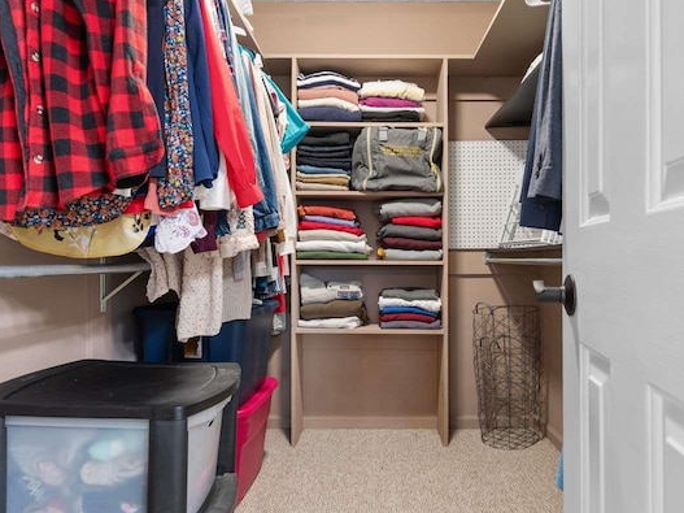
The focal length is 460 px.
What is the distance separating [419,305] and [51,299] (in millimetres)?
1488

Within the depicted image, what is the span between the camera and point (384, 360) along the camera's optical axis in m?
2.49

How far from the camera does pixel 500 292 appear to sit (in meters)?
2.42

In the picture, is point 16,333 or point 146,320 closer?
point 16,333

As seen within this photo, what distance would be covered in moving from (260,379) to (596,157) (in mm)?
1643

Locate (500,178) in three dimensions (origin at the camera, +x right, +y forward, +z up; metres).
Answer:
(0.85, 2.39, 0.42)

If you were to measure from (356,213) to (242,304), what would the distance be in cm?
113

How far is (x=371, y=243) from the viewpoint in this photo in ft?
8.12

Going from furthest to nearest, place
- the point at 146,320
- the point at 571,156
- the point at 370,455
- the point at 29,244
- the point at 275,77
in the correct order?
the point at 275,77 → the point at 370,455 → the point at 146,320 → the point at 29,244 → the point at 571,156

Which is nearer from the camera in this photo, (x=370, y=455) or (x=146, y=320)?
(x=146, y=320)

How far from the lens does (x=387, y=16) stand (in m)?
2.43

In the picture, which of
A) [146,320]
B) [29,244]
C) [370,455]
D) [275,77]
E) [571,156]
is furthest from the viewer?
[275,77]

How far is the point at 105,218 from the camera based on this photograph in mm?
998

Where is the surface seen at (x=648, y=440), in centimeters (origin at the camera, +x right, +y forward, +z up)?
(35, 50, -21)

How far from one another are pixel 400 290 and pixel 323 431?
0.85 meters

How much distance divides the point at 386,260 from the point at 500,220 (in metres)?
0.67

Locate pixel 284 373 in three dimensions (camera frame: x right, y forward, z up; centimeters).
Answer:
(-31, 251, -63)

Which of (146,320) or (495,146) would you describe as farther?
(495,146)

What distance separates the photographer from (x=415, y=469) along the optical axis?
1937mm

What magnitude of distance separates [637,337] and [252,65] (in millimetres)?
1398

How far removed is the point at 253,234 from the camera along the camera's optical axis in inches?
51.9

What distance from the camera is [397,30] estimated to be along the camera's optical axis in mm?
2428

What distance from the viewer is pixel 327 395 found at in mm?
2500
